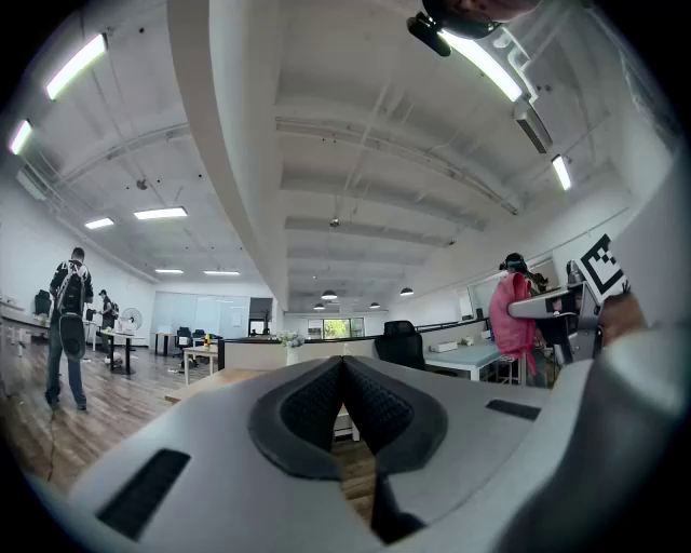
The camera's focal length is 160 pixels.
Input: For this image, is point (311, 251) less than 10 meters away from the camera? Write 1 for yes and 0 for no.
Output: 1
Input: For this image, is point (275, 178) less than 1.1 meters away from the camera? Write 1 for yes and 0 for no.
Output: 0
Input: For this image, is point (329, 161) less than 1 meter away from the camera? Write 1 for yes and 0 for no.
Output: 0
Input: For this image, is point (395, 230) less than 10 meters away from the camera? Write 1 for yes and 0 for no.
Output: 1
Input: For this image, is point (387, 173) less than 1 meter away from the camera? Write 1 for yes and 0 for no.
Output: 0
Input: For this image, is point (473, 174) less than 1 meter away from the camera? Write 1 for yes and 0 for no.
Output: 0
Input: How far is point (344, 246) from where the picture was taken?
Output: 4.99 meters
